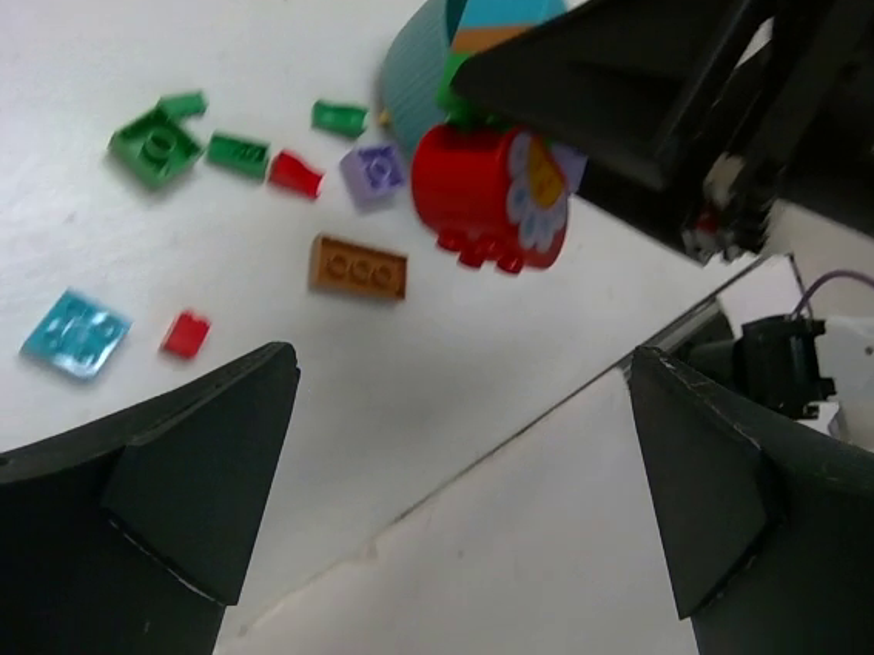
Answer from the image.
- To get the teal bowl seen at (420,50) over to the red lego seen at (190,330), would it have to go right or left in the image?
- left
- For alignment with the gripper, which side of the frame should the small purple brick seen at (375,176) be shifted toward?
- right
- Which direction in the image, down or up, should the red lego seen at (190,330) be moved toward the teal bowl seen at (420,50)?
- up
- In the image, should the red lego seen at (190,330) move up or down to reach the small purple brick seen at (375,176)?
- up
